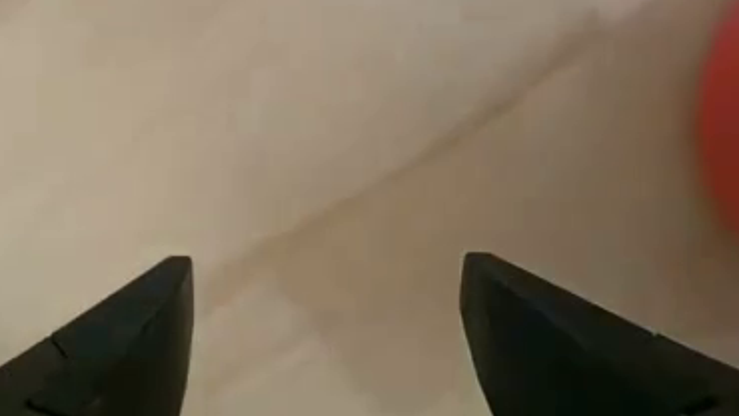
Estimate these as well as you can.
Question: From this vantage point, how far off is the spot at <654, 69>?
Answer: 14.9 cm.

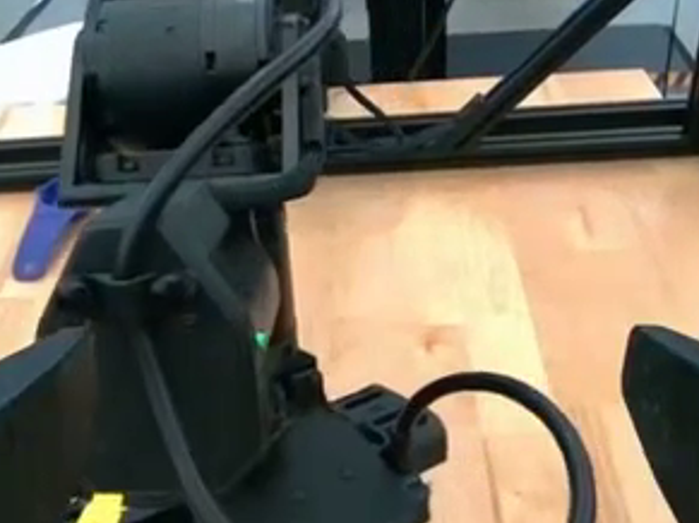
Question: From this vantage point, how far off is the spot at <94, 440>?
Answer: 20.1 cm.

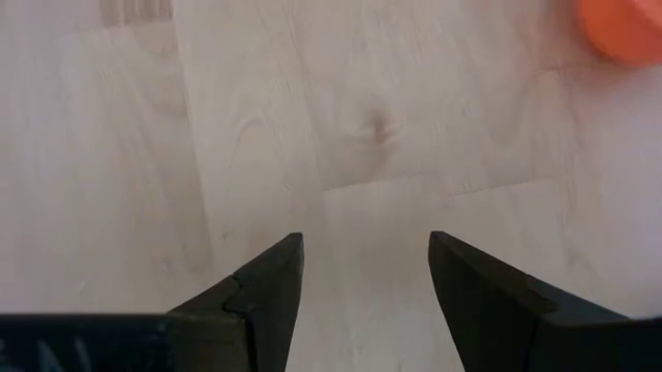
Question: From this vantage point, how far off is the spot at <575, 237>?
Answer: 13.7 cm.

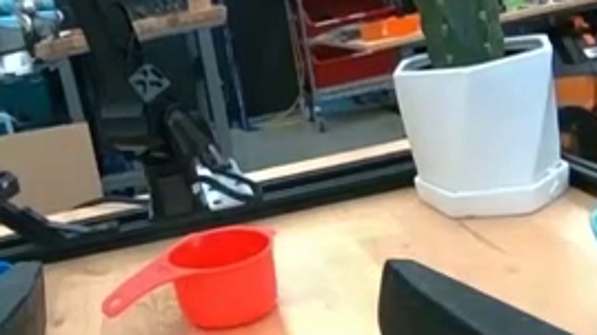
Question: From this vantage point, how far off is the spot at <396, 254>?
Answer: 63.6 cm.

